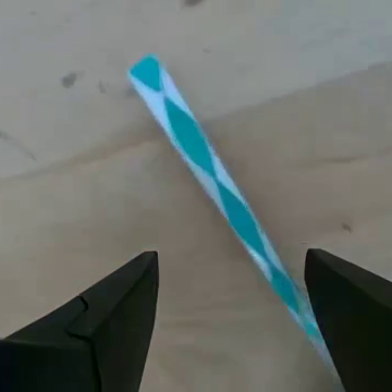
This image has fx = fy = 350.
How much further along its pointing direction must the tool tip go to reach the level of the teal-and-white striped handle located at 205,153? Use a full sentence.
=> The forward offset of the teal-and-white striped handle located at 205,153 from the gripper's fingertips along the gripper's axis is 1.9 cm.
